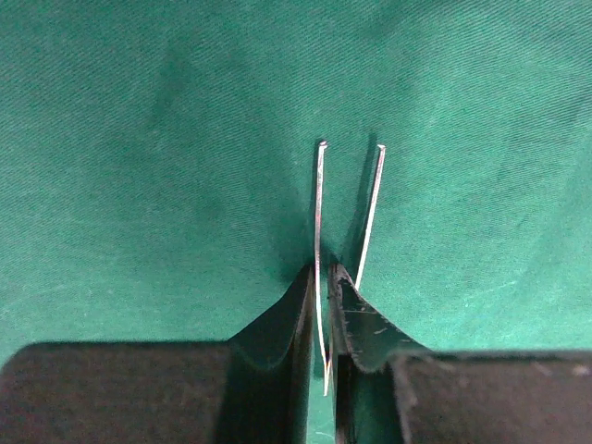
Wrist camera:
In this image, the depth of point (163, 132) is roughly 0.109 m.
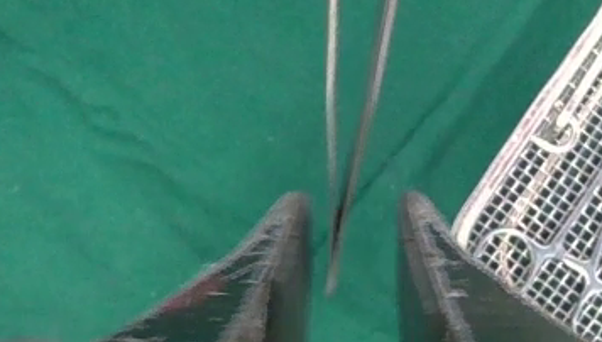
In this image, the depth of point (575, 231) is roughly 0.316 m.
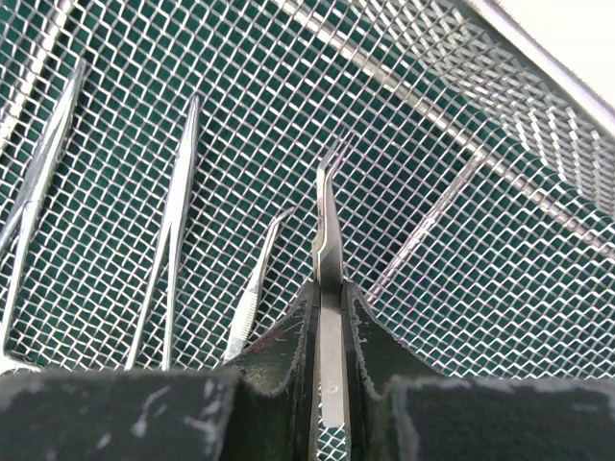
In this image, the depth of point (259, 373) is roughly 0.071 m.
